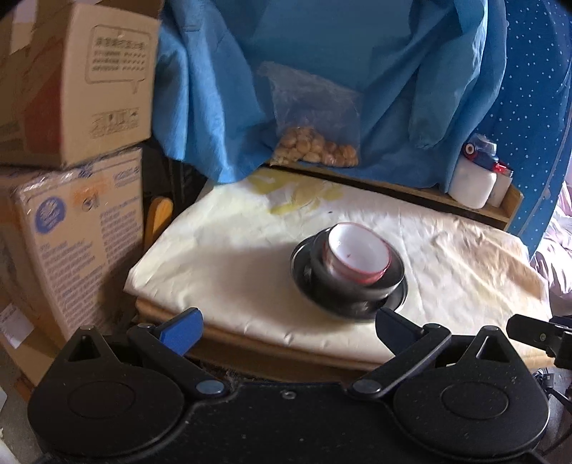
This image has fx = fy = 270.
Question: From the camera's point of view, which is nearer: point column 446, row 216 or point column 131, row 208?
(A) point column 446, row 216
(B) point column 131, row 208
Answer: (B)

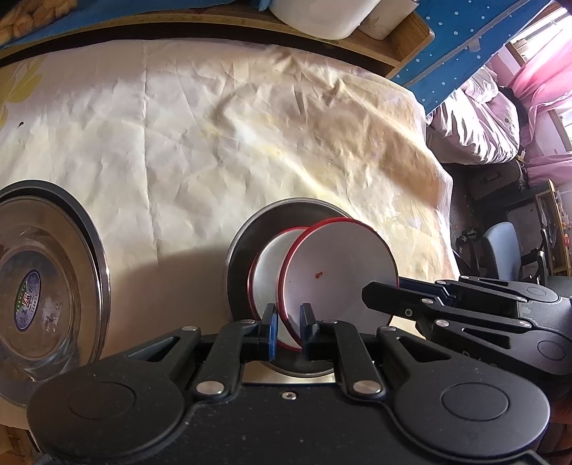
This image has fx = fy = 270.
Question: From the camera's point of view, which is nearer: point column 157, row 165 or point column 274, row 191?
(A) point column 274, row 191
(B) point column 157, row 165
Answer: (B)

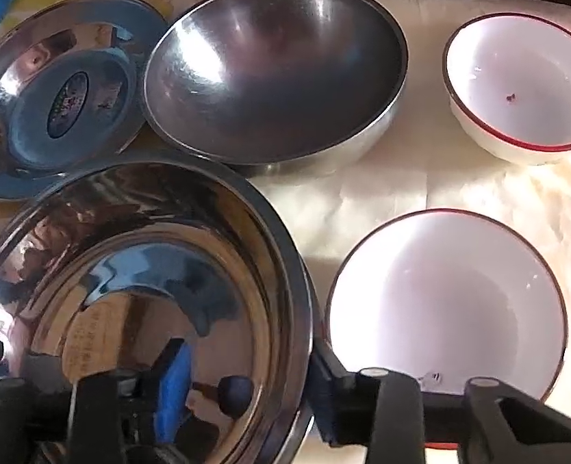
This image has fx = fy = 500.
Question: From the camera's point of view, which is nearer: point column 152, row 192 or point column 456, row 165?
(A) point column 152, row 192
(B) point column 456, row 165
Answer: (A)

